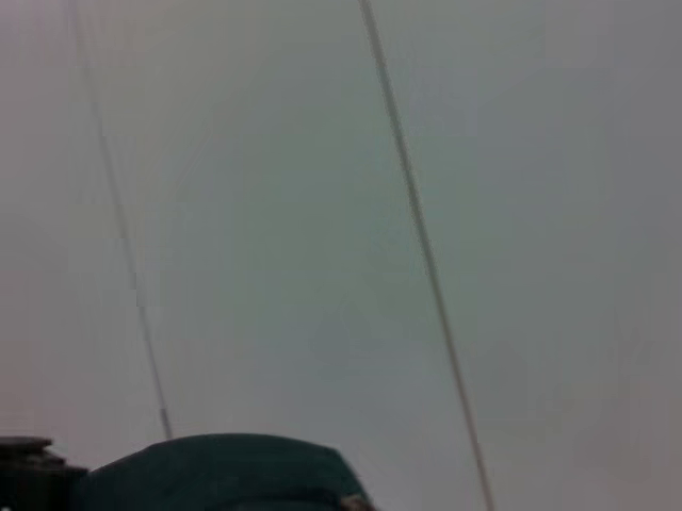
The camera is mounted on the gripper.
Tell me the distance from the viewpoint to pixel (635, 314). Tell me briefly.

About 38.3 centimeters from the camera.

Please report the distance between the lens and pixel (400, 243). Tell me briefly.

Its depth is about 47.4 centimeters.

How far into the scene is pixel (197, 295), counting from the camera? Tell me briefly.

59.8 centimeters or so.

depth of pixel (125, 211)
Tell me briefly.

About 63.2 centimeters from the camera.

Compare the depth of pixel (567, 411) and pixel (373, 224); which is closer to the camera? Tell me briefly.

Closer: pixel (567, 411)

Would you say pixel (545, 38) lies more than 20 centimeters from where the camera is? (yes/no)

Yes

